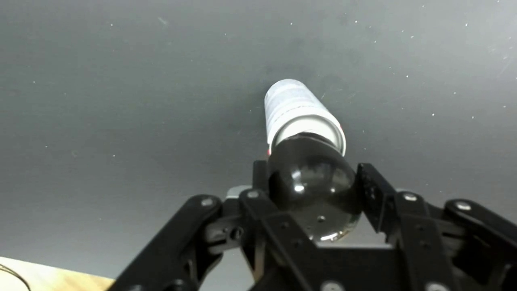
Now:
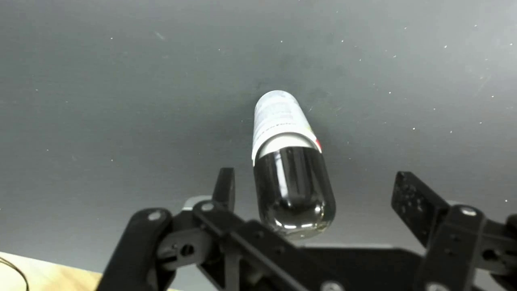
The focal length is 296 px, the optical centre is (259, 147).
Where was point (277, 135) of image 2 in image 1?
[297, 118]
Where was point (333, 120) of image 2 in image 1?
[346, 108]
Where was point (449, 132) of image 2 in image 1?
[470, 117]
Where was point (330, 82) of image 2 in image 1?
[343, 67]
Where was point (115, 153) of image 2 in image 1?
[117, 149]
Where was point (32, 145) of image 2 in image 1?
[29, 143]
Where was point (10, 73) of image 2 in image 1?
[4, 66]
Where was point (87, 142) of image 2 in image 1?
[88, 138]
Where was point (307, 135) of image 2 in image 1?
[328, 117]
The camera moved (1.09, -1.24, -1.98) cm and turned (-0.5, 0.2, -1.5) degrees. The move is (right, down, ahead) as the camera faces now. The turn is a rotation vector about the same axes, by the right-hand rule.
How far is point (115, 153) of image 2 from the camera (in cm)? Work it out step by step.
In image 1: (117, 149)
Lens distortion: small
Without the rotation = (117, 149) rotated by (0.5, -0.2, 1.5) degrees = (116, 143)
Disparity in y = 143 - 153 = -10 px
Pixels from centre = 143 - 147 = -4 px
Depth = (focal length * move down - pixels from centre * move ahead) / disparity = (296 * (-1.24) - (-4) * (-1.98)) / (-10) = (-367.04 - 7.92) / (-10) = -374.96 / (-10) = 37.5 cm
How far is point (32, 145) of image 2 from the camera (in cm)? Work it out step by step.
In image 1: (29, 143)
Lens distortion: small
Without the rotation = (29, 143) rotated by (0.5, -0.2, 1.5) degrees = (27, 134)
Disparity in y = 134 - 145 = -11 px
Pixels from centre = 134 - 147 = -13 px
Depth = (focal length * move down - pixels from centre * move ahead) / disparity = (296 * (-1.24) - (-13) * (-1.98)) / (-11) = (-367.04 - 25.74) / (-11) = -392.78 / (-11) = 35.7 cm
